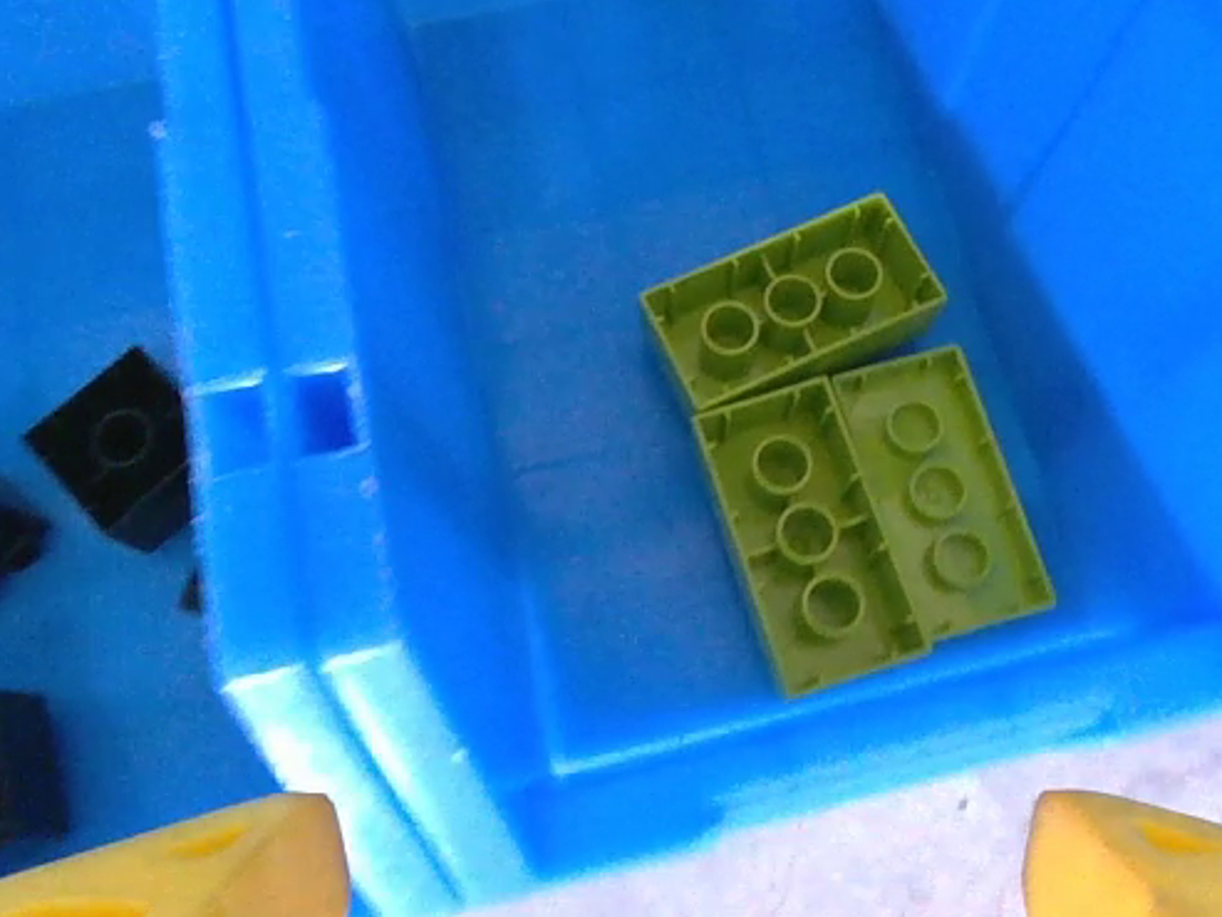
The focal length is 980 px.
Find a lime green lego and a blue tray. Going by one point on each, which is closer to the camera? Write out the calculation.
Lime green lego: at (933, 469), depth ≈ 22.0 cm
Blue tray: at (1166, 115), depth ≈ 16.2 cm
Compare the depths: 16.2 < 22.0
Closer: blue tray
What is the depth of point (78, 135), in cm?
25.9
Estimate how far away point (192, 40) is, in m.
0.14
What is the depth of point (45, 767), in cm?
20.5
